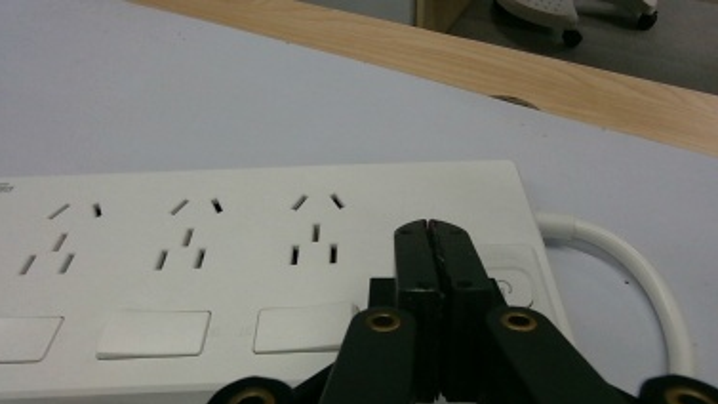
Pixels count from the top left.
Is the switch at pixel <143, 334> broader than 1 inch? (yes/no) no
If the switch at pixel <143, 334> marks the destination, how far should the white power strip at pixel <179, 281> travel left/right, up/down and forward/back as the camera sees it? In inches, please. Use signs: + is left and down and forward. (0.2, 0.6, -0.5)
